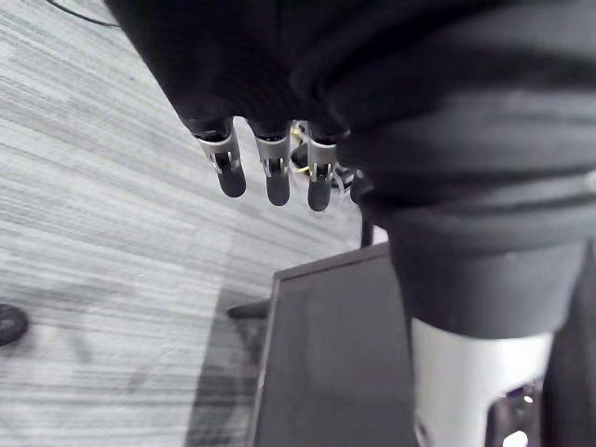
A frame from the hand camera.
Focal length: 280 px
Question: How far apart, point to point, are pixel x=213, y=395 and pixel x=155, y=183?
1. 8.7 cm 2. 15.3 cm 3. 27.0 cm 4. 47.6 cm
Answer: 4.

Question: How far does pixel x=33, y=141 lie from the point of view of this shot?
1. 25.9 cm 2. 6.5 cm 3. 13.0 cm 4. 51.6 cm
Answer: 4.

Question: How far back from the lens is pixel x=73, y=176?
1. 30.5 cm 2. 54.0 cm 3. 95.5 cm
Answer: 2.

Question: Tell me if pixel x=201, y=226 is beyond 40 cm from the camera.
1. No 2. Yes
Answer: 2.

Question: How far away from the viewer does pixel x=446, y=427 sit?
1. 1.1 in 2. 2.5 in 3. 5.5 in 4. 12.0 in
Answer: 2.

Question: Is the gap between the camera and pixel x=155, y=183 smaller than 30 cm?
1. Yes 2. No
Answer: 2.

